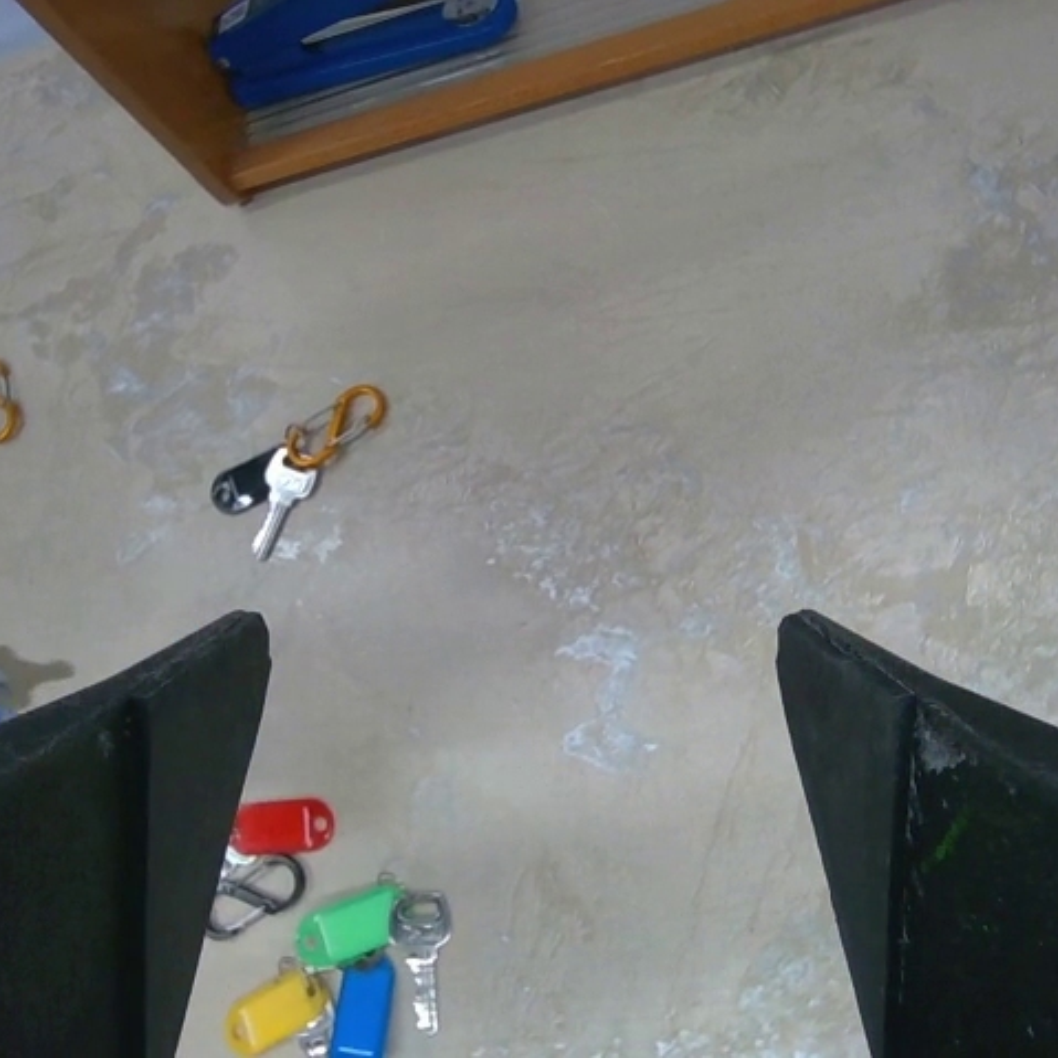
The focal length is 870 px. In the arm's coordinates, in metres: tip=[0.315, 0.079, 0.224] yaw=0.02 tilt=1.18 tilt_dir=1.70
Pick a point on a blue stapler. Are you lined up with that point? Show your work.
Blue stapler: pixel (279, 47)
Going straight down, the gripper lands at: (663, 715)
Gap right in the image ≈ -0.168 m
Gap up in the image ≈ 0.324 m
Image right, in the arm's axes = (cos(yaw), sin(yaw)) = (cos(0.02), sin(0.02)) = (1.000, 0.020)
Image up, in the arm's axes = (-sin(yaw), cos(yaw)) = (-0.020, 1.000)
Move = gap right × image right + gap up × image up = -0.168 × (1.000, 0.020) + 0.324 × (-0.020, 1.000) = (-0.174, 0.321) m
New position = tip + move = (0.315, 0.079) + (-0.174, 0.321) = (0.141, 0.400) m
Distance to move = √((-0.174)² + 0.321²) = 0.365 m
Lined up (within 0.02 m)? 0.365 ≥ 0.02, so no
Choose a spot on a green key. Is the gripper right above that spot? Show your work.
Green key: pixel (343, 930)
Going straight down, the gripper lands at: (663, 715)
Gap right in the image ≈ -0.132 m
Gap up in the image ≈ -0.083 m
Image right, in the arm's axes = (cos(yaw), sin(yaw)) = (cos(0.02), sin(0.02)) = (1.000, 0.020)
Image up, in the arm's axes = (-sin(yaw), cos(yaw)) = (-0.020, 1.000)
Move = gap right × image right + gap up × image up = -0.132 × (1.000, 0.020) + (-0.083) × (-0.020, 1.000) = (-0.130, -0.086) m
New position = tip + move = (0.315, 0.079) + (-0.130, -0.086) = (0.185, -0.007) m
Distance to move = √((-0.130)² + (-0.086)²) = 0.156 m
Lined up (within 0.02 m)? 0.156 ≥ 0.02, so no
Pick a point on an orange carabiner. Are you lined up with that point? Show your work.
Orange carabiner: pixel (343, 434)
Going straight down, the gripper lands at: (663, 715)
Gap right in the image ≈ -0.142 m
Gap up in the image ≈ 0.132 m
Image right, in the arm's axes = (cos(yaw), sin(yaw)) = (cos(0.02), sin(0.02)) = (1.000, 0.020)
Image up, in the arm's axes = (-sin(yaw), cos(yaw)) = (-0.020, 1.000)
Move = gap right × image right + gap up × image up = -0.142 × (1.000, 0.020) + 0.132 × (-0.020, 1.000) = (-0.145, 0.129) m
New position = tip + move = (0.315, 0.079) + (-0.145, 0.129) = (0.170, 0.208) m
Distance to move = √((-0.145)² + 0.129²) = 0.194 m
Lined up (within 0.02 m)? 0.194 ≥ 0.02, so no
